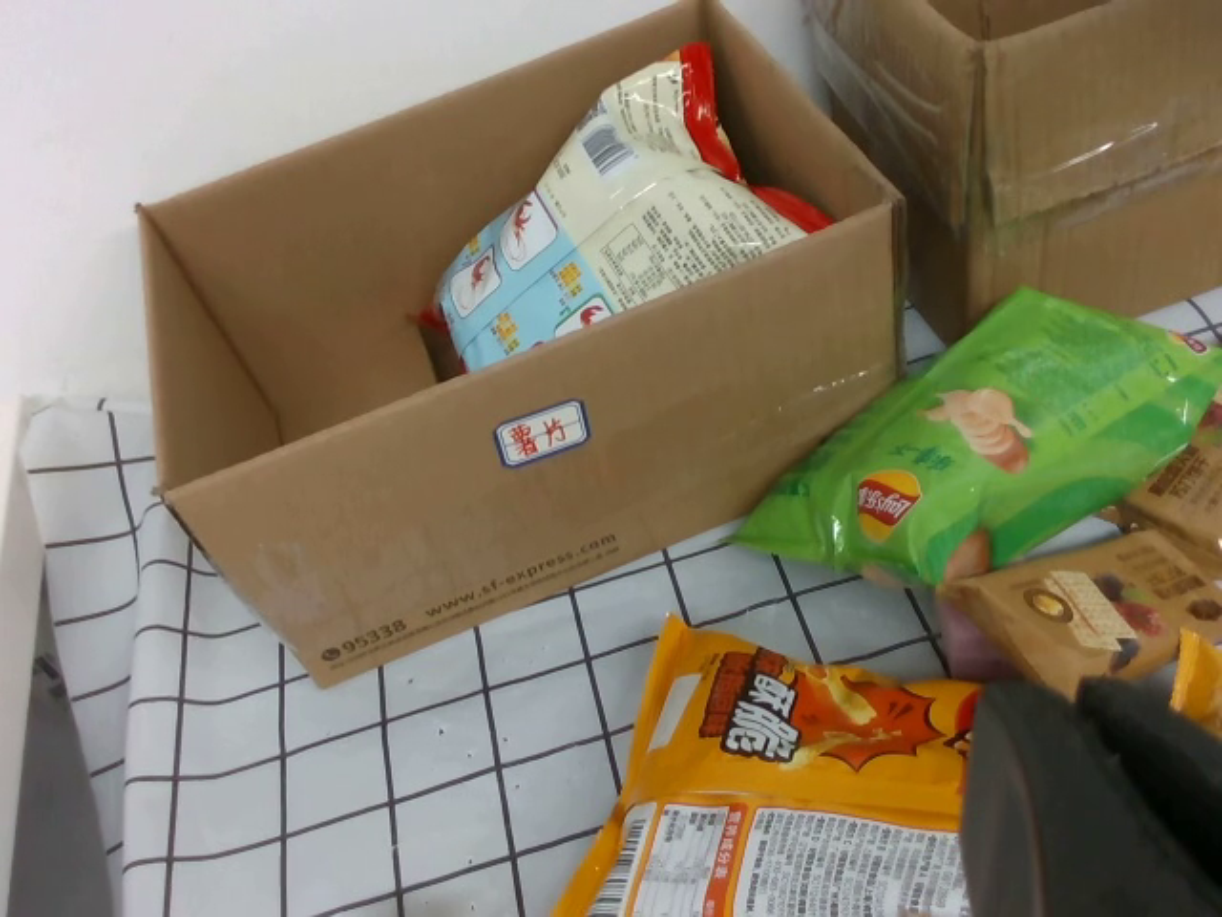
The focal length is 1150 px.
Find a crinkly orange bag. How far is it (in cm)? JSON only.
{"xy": [802, 757], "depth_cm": 39.5}
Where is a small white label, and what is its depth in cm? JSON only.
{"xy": [541, 432], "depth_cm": 47.4}
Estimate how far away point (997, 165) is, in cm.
48.7
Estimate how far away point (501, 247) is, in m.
0.590
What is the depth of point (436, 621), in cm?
54.1
